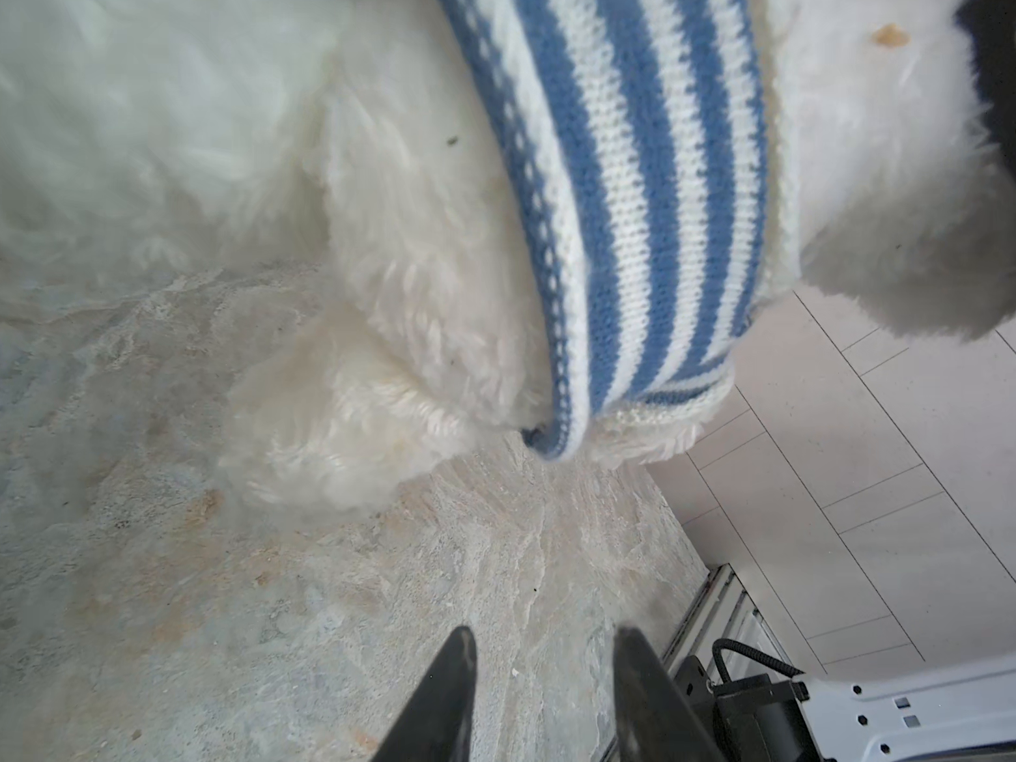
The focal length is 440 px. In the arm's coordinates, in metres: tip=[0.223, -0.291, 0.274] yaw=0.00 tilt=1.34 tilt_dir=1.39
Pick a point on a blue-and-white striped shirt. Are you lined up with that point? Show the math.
Blue-and-white striped shirt: pixel (650, 183)
Going straight down, the gripper lands: below the picture
Offset right in the picture ~ -0.029 m
Offset up in the picture ~ 0.050 m
Picture right, in the arm's axes = (cos(yaw), sin(yaw)) = (cos(0.00), sin(0.00)) = (1.000, 0.000)
Picture up, in the arm's axes = (-sin(yaw), cos(yaw)) = (0.000, 1.000)
Move = offset right * picture right + offset up * picture up = -0.029 * (1.000, 0.000) + 0.050 * (0.000, 1.000) = (-0.029, 0.050) m
New position = tip + move = (0.223, -0.291) + (-0.029, 0.050) = (0.194, -0.241) m
Distance to move = sqrt((-0.029)**2 + 0.050**2) = 0.058 m
Lined up (within 0.02 m)? 0.058 >= 0.02, so no
